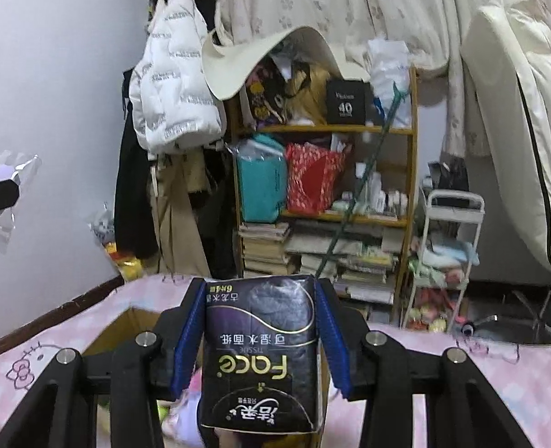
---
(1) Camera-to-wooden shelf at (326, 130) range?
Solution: roughly 934 mm
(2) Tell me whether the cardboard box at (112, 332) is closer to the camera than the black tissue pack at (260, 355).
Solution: no
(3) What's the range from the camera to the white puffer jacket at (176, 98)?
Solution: roughly 755 mm
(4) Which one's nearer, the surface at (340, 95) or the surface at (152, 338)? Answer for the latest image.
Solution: the surface at (152, 338)
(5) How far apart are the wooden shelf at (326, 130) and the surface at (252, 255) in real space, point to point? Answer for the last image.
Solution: roughly 585 mm
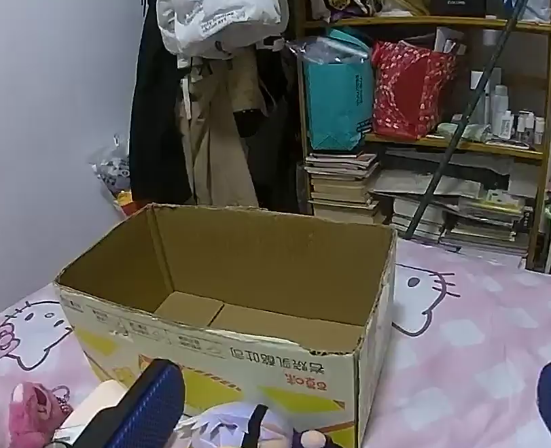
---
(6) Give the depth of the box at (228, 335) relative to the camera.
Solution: roughly 234 mm
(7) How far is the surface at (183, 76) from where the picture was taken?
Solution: roughly 1130 mm
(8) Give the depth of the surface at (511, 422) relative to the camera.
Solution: roughly 253 mm
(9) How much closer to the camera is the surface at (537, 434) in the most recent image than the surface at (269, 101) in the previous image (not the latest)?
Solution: 751 mm
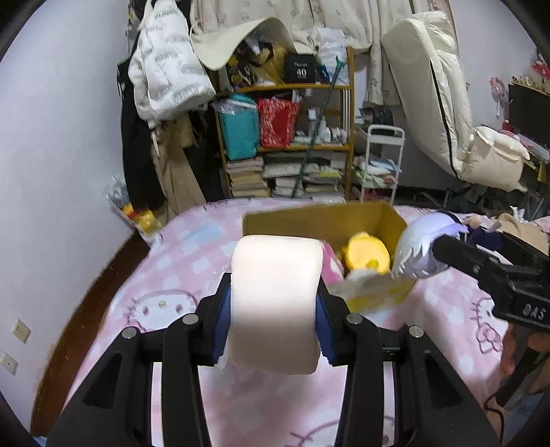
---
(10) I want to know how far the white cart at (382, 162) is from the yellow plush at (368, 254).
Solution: roughly 880 mm
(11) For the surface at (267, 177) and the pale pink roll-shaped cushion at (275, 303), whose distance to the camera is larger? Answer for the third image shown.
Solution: the surface at (267, 177)
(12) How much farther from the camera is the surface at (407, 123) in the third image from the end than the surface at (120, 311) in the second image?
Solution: 562 mm
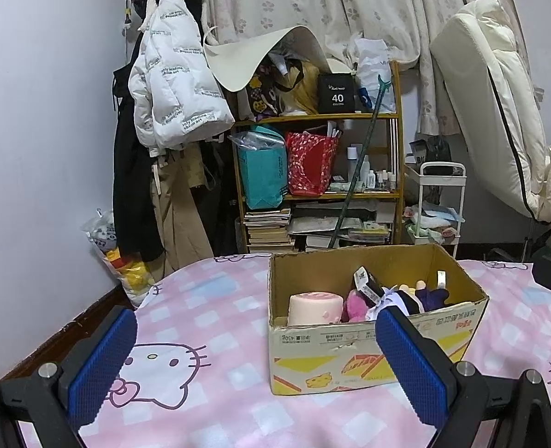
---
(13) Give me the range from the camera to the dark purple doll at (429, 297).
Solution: roughly 288 mm
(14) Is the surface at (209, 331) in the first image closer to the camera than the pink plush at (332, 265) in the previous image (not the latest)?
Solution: yes
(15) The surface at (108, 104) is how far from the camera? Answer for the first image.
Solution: roughly 1057 mm
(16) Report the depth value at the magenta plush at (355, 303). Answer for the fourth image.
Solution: roughly 335 mm
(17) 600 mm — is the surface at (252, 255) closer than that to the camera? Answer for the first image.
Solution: no
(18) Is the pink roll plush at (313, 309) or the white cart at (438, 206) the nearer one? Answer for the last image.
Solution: the pink roll plush
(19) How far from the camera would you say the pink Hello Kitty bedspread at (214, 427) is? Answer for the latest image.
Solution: roughly 235 mm
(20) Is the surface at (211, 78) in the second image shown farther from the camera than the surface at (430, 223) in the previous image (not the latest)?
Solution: yes
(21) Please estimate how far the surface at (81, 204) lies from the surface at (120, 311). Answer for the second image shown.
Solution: roughly 1165 mm
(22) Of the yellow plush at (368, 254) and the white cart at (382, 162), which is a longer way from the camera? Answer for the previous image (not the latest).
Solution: the white cart
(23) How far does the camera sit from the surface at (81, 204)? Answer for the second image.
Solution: roughly 1287 mm
